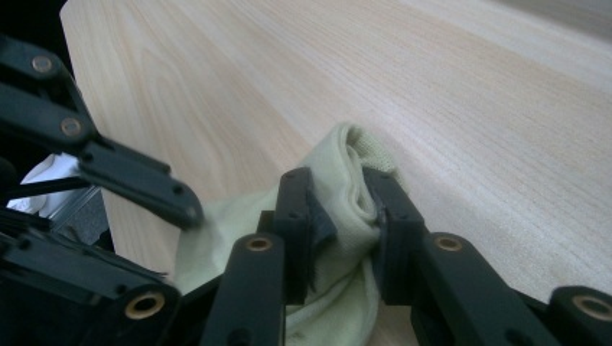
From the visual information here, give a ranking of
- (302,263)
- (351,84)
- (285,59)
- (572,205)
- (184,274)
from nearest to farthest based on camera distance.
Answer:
(302,263), (572,205), (184,274), (351,84), (285,59)

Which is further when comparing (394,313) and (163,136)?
(163,136)

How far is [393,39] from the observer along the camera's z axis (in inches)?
5.77

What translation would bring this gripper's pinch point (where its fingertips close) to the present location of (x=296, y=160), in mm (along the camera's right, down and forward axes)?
(-13, -12, 27)

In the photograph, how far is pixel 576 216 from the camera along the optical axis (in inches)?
3.60

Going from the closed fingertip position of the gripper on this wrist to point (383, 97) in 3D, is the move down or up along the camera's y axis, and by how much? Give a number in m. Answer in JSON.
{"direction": "up", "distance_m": 0.039}

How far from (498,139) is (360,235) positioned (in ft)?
0.227

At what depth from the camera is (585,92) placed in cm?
10.4

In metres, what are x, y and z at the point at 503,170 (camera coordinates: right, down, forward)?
(0.066, -0.001, 0.104)

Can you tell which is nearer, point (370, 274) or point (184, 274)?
point (370, 274)

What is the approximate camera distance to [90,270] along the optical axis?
0.077 m

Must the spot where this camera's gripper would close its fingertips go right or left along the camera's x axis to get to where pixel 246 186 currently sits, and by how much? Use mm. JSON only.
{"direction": "left", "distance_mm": 36}

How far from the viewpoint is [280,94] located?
6.34 inches

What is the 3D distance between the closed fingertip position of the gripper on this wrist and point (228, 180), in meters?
0.059

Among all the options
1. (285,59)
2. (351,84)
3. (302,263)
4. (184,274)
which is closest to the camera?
(302,263)

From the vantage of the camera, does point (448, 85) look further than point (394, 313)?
Yes

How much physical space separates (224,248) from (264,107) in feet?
0.262

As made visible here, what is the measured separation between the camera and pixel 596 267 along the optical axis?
0.085 metres

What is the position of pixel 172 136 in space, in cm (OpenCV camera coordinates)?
(-7.7, -2.1, 18.2)

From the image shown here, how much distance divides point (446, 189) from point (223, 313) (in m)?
0.089

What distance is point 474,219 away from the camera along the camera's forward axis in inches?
4.00

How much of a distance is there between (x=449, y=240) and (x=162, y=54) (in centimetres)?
23.0

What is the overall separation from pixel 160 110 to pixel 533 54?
0.637ft

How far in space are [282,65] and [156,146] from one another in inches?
3.43

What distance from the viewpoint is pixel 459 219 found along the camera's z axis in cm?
10.3

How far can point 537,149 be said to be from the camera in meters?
0.103

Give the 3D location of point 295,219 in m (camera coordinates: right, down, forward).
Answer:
(-0.002, 0.011, 0.070)
